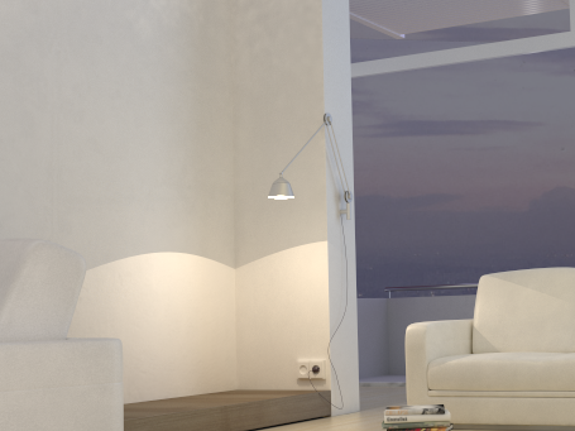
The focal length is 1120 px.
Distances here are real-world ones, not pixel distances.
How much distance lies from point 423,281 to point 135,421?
27.8 feet

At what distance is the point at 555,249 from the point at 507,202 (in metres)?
0.85

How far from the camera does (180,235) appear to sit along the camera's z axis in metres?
6.96

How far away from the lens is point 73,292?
3045mm

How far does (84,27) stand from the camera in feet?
20.9

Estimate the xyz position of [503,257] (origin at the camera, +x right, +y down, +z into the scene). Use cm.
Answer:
(268, 52, 1373)

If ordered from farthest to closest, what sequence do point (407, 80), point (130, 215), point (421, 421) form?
point (407, 80) > point (130, 215) > point (421, 421)

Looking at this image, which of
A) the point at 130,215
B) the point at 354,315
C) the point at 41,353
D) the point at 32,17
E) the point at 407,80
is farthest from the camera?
the point at 407,80

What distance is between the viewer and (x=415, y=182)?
1369 cm

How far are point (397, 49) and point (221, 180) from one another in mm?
6942

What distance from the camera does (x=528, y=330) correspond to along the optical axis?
20.5ft

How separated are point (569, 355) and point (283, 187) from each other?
1897 mm

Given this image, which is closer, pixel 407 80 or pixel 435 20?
pixel 435 20

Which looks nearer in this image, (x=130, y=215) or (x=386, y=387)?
(x=130, y=215)

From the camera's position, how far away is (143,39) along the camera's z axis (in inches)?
268

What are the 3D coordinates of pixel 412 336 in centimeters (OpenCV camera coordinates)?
(68, 66, 604)

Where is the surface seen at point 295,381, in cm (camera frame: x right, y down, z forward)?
(5, 104, 710)

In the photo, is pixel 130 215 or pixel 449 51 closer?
pixel 130 215

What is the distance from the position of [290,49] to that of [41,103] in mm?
1843

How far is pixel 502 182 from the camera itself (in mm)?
13814

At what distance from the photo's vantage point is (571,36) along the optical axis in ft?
29.2

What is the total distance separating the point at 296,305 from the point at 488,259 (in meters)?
7.00

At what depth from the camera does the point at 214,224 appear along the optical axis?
286 inches
